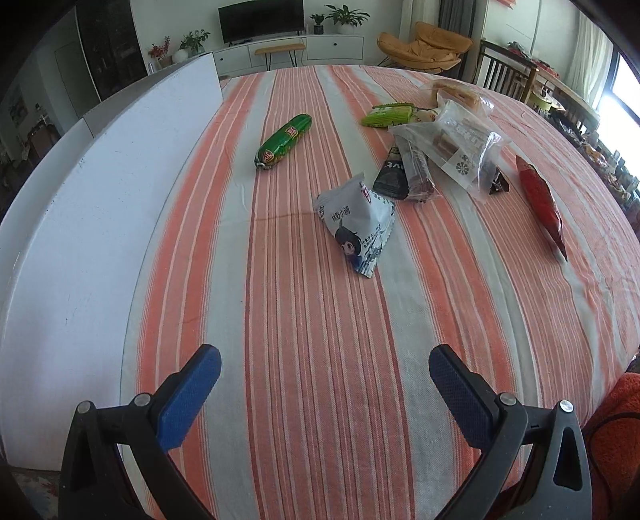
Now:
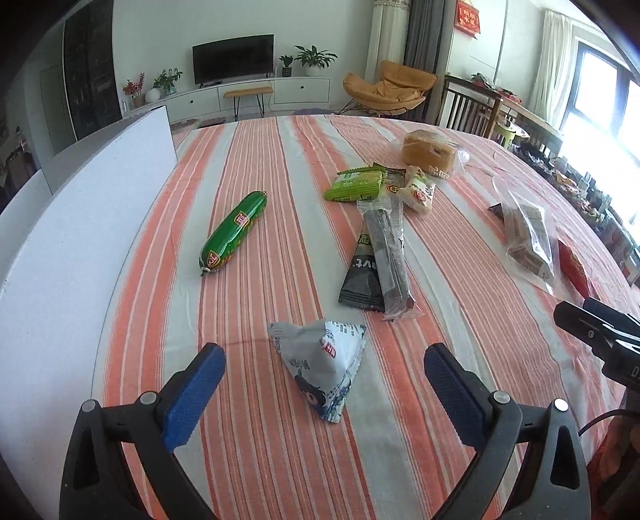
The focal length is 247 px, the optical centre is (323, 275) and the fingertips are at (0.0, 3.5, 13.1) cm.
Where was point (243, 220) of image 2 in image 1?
[292, 132]
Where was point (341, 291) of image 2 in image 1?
[374, 182]
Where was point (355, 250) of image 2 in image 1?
[387, 157]
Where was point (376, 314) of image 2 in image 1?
[403, 200]
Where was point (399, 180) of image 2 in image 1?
[426, 115]
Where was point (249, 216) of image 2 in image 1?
[297, 130]
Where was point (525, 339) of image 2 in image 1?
[537, 252]
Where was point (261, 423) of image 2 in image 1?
[302, 274]
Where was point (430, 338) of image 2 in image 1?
[450, 226]
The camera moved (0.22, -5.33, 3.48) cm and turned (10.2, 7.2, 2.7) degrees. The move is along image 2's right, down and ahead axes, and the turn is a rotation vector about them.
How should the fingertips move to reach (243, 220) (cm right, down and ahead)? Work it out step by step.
In image 1: (292, 132)
Lens distortion: too large to triangulate
Depth ~ 18.7 cm
Right of the camera ~ -6.5 cm
Down from the camera ~ -4.4 cm
Offset = (right, down, depth) - fingertips = (-6.5, -4.4, 18.7) - (0.0, 3.5, 13.1) = (-6.5, -7.9, 5.6) cm
Between the fingers? no
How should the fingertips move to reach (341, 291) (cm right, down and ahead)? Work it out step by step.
In image 1: (374, 182)
Lens distortion: too large to triangulate
Depth ~ 16.6 cm
Right of the camera = (x - centre x) * depth / focal length = (341 - 323) * 16.6 / 247 = 1.2 cm
Down from the camera = (y - centre y) * depth / focal length = (291 - 275) * 16.6 / 247 = 1.1 cm
Offset = (right, down, depth) - fingertips = (1.2, 1.1, 16.6) - (0.0, 3.5, 13.1) = (1.2, -2.4, 3.5) cm
Between the fingers? no
